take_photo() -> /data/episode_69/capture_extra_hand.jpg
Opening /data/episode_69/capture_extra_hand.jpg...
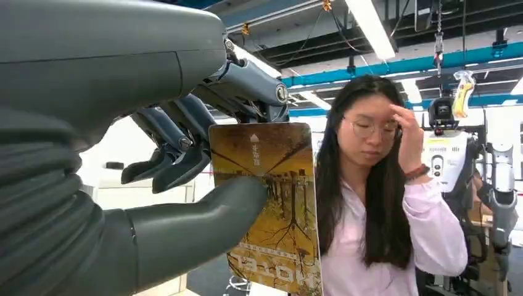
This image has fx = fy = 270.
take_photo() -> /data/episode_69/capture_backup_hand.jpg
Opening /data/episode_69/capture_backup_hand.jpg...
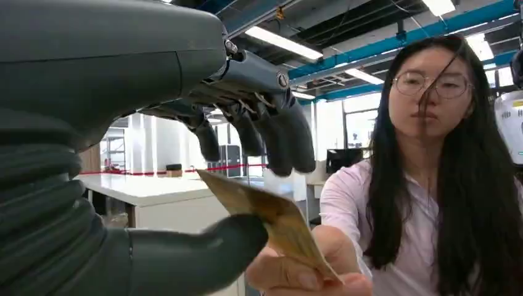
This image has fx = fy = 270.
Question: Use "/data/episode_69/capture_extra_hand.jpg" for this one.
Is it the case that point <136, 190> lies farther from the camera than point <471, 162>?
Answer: No.

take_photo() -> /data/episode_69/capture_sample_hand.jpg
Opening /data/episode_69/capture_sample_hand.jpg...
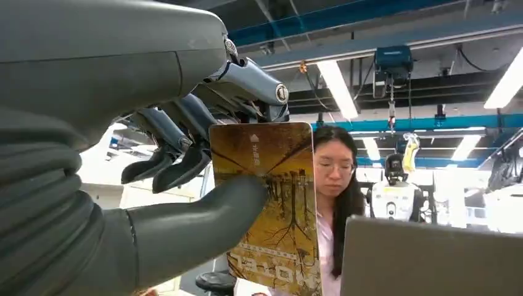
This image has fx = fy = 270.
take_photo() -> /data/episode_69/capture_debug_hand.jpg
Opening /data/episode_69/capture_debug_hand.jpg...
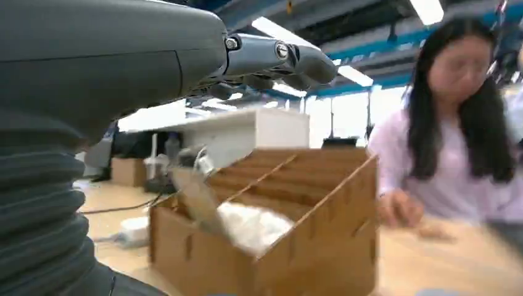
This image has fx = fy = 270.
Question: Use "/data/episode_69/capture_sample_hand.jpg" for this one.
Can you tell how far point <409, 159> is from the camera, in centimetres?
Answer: Approx. 181.1 cm.

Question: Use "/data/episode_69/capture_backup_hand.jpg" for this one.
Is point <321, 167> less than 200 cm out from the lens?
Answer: No.

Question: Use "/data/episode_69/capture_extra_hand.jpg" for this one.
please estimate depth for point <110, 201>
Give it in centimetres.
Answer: Approx. 48.1 cm.

